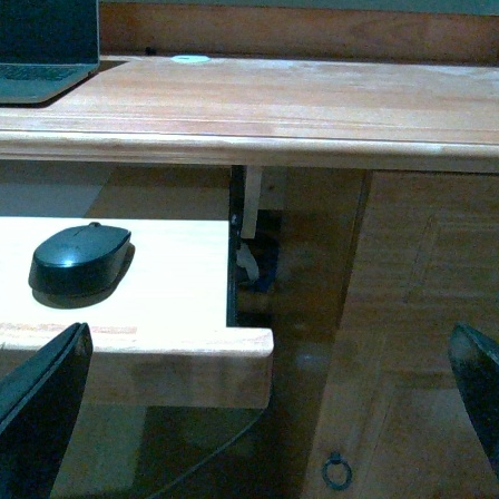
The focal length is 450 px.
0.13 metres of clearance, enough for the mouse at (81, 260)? Yep.
